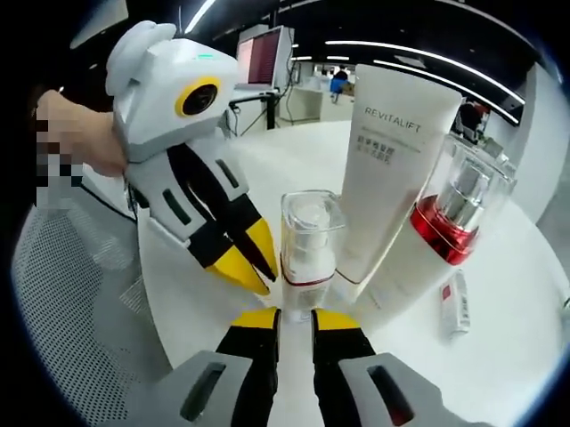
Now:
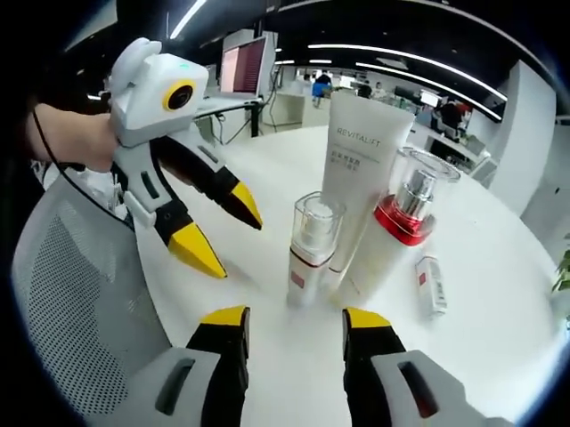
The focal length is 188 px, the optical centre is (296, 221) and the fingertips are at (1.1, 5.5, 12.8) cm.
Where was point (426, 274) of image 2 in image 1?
[450, 288]
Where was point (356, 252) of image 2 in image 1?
[382, 262]
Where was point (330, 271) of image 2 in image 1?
[346, 282]
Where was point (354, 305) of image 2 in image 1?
[372, 322]
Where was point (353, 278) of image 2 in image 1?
[373, 292]
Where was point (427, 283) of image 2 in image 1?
[451, 298]
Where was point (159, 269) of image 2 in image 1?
[159, 271]
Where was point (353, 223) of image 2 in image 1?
[381, 228]
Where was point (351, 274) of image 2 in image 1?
[372, 287]
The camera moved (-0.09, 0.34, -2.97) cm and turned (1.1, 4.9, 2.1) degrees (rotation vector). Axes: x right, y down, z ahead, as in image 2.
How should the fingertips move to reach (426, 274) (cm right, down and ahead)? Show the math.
In image 1: (450, 288)
Lens distortion: too large to triangulate
Estimated depth ~ 19.2 cm
Right of the camera ~ 16.6 cm
Down from the camera ~ 6.9 cm
From the fingertips = (right, down, depth) - fingertips = (16.6, 6.9, 19.2) - (1.1, 5.5, 12.8) = (15.5, 1.4, 6.4) cm
Is that point where the fingertips would close? no
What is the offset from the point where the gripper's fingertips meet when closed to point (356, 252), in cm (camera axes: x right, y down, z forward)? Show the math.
In image 1: (382, 262)
Lens distortion: too large to triangulate
Estimated depth ~ 14.2 cm
Right of the camera ~ 4.8 cm
Down from the camera ~ 2.5 cm
From the fingertips = (right, down, depth) - fingertips = (4.8, 2.5, 14.2) - (1.1, 5.5, 12.8) = (3.7, -3.0, 1.4) cm
Is that point where the fingertips would close? no
